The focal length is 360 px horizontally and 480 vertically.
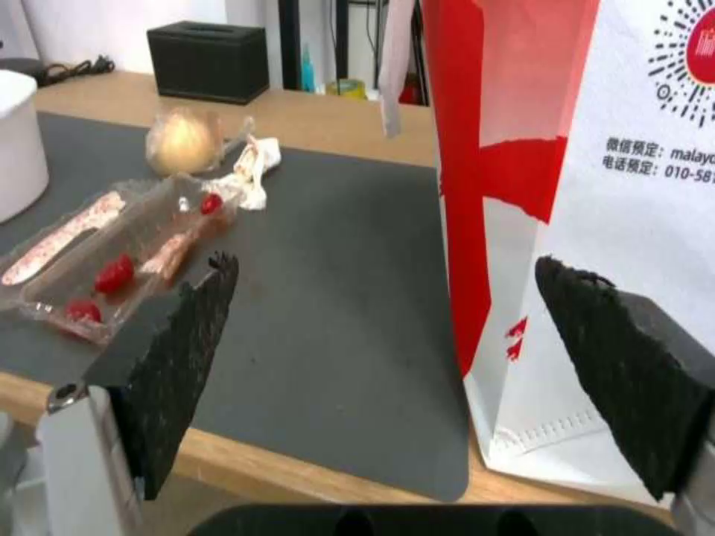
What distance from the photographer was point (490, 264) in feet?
0.694

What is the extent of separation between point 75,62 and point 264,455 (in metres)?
1.072

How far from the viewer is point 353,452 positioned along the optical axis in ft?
0.783

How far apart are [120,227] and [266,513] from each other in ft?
1.303

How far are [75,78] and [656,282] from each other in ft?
3.540

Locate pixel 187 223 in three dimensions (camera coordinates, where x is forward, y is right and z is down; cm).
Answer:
(40.4, -19.1, -3.6)

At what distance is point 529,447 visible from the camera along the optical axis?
22.7cm

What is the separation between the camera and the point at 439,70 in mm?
227

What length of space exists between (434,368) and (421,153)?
0.353 m

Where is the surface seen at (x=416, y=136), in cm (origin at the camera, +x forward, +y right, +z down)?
(62.9, 10.2, -17.0)

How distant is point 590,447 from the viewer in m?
0.216

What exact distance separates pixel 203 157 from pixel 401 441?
0.400 metres

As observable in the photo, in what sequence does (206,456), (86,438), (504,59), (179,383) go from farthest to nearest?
1. (206,456)
2. (504,59)
3. (179,383)
4. (86,438)

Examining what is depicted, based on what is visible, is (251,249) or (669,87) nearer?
(669,87)

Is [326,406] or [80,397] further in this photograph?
[326,406]

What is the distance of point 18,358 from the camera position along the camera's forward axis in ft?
0.929

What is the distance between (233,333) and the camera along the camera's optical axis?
12.07 inches

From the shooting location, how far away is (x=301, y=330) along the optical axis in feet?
1.017

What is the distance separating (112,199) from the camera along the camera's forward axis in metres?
0.413

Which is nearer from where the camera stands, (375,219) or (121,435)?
(121,435)

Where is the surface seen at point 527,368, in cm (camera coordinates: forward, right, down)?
(21.1, 9.9, 4.5)

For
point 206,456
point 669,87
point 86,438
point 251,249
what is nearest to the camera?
point 86,438

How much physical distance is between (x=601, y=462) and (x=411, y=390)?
12.2 centimetres
